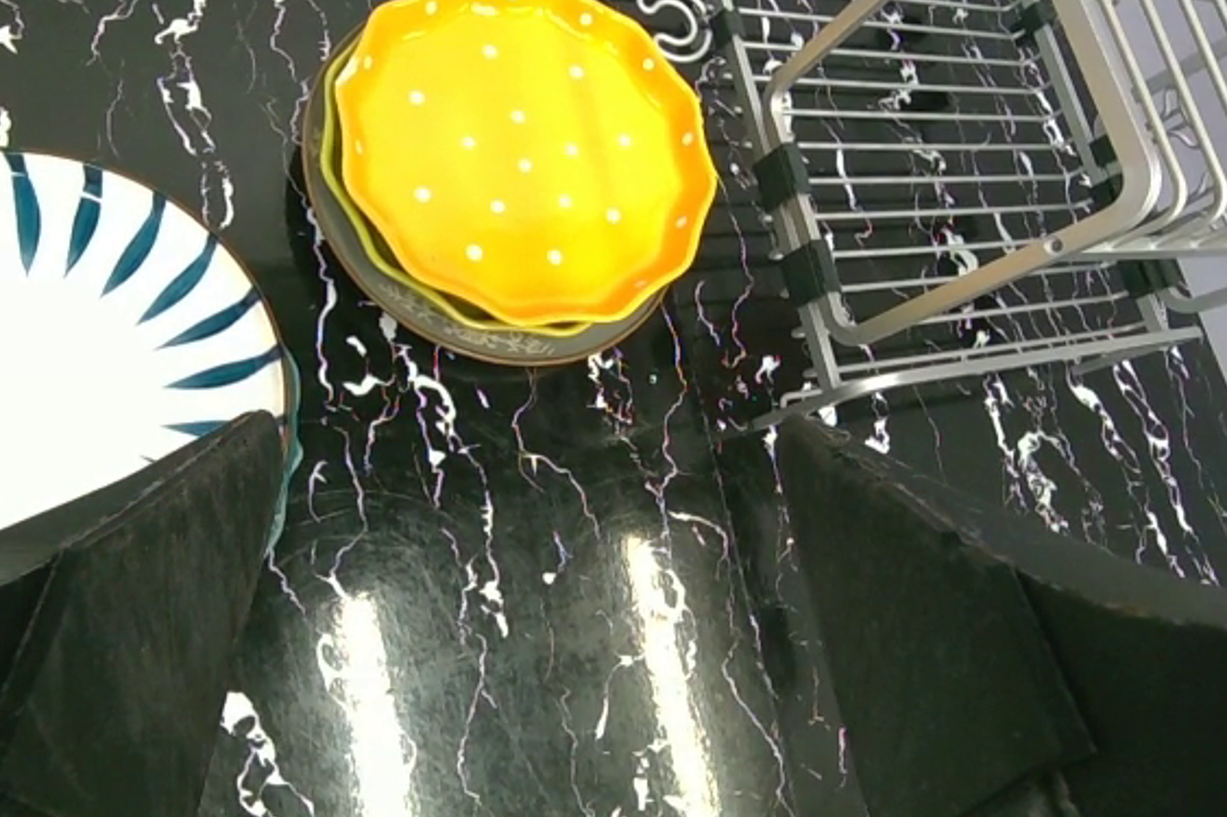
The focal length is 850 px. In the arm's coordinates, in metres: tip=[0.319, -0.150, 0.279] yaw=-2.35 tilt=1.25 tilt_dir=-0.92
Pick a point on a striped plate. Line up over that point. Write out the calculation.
Striped plate: pixel (51, 330)
Spot straight below the gripper: (309, 561)
Offset right in the image ~ -0.115 m
Offset up in the image ~ 0.079 m
Image right, in the arm's axes = (cos(yaw), sin(yaw)) = (cos(-2.35), sin(-2.35)) = (-0.703, -0.711)
Image up, in the arm's axes = (-sin(yaw), cos(yaw)) = (0.711, -0.703)
Move = offset right * image right + offset up * image up = -0.115 * (-0.703, -0.711) + 0.079 * (0.711, -0.703) = (0.137, 0.026) m
Goal = tip + move = (0.319, -0.150) + (0.137, 0.026) = (0.456, -0.124) m
Distance to move = sqrt(0.137**2 + 0.026**2) = 0.139 m
Lined up already (within 0.02 m)? 0.139 >= 0.02, so no
